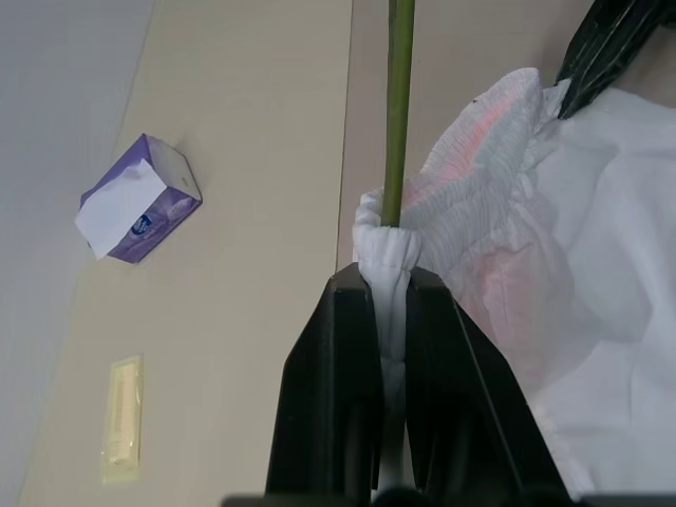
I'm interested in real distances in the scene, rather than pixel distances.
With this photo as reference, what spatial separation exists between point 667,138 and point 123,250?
494 millimetres

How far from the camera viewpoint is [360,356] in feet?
0.205

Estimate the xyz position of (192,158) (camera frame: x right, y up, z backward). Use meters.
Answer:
(-0.179, 0.121, -0.514)

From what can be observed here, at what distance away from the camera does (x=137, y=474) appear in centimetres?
39.5

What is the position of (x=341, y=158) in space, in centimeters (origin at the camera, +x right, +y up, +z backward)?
(0.5, 9.2, -39.4)

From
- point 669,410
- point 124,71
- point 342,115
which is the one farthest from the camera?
point 124,71

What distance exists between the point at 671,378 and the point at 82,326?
0.586 metres

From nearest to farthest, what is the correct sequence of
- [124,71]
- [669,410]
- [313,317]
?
[313,317] → [669,410] → [124,71]

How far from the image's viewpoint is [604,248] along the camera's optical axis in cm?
25.1

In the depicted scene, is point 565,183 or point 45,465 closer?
point 565,183

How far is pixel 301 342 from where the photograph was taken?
68mm

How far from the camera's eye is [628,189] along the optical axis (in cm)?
25.6

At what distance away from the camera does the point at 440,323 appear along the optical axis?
6.7cm

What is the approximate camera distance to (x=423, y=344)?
0.066m

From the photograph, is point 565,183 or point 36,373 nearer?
point 565,183

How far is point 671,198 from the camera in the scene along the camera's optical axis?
247mm

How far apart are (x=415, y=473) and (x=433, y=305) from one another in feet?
0.091

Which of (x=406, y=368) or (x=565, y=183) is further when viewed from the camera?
(x=565, y=183)

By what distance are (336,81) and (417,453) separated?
424 mm

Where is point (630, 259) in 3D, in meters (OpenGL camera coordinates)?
(0.176, -0.002, -0.245)

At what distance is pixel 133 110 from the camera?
63.3 centimetres

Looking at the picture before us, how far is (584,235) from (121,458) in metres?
0.457

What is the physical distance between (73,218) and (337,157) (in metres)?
0.375
